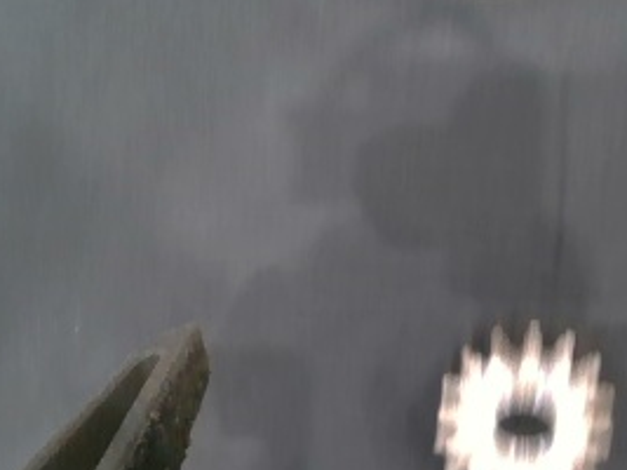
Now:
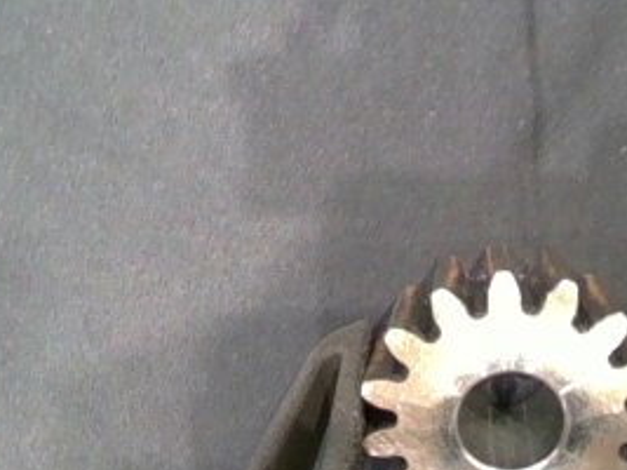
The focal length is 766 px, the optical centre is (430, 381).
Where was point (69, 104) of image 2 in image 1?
[273, 204]
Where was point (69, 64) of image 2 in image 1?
[278, 181]
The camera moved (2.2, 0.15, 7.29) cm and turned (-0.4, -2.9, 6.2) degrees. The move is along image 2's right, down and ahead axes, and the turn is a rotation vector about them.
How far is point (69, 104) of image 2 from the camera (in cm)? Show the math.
In image 1: (273, 204)
Lens distortion: small
Corrected for the turn = (273, 204) rotated by (0.4, 2.9, -6.2) degrees = (294, 216)
Shift in x = 294 − 69 = 225 px
Pixels from centre = 294 − 430 = -136 px
Depth = (focal length × move right − pixels from centre × move ahead) ÷ shift = (766 × 2.2 − (-136) × 7.29) ÷ 225 = (1685.2 − (-991.44)) ÷ 225 = 2676.64 ÷ 225 = 11.9 cm
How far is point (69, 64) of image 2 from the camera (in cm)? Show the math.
In image 1: (278, 181)
Lens distortion: small
Corrected for the turn = (278, 181) rotated by (0.4, 2.9, -6.2) degrees = (297, 193)
Shift in x = 297 − 69 = 228 px
Pixels from centre = 297 − 430 = -133 px
Depth = (focal length × move right − pixels from centre × move ahead) ÷ shift = (766 × 2.2 − (-133) × 7.29) ÷ 228 = (1685.2 − (-969.57)) ÷ 228 = 2654.77 ÷ 228 = 11.6 cm
